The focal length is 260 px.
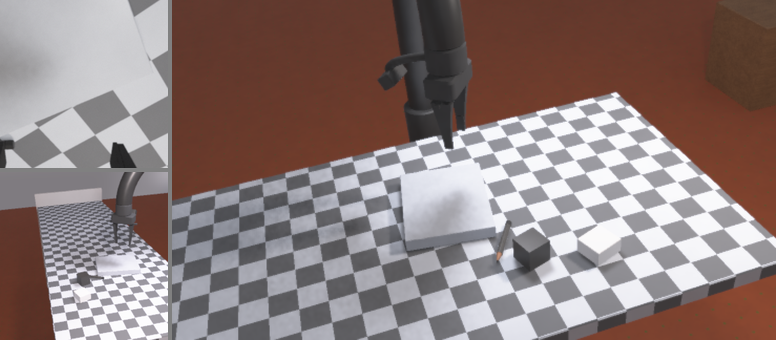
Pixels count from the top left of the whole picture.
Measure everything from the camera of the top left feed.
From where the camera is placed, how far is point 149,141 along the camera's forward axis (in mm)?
303

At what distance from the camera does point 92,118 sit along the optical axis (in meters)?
0.282

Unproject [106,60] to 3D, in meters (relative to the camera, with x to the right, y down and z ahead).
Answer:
(0.019, -0.020, 0.226)

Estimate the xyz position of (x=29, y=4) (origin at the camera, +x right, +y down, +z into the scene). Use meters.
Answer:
(-0.042, -0.062, 0.199)

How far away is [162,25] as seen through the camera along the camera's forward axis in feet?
0.790

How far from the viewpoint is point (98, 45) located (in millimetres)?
220

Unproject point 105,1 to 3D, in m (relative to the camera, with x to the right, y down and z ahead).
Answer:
(0.016, -0.063, 0.204)

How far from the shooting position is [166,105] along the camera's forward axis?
28.1 cm

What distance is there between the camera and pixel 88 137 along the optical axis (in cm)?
29.4

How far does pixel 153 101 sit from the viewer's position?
0.278 meters

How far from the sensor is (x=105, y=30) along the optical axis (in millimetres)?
214

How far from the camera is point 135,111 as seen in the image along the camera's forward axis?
0.924ft
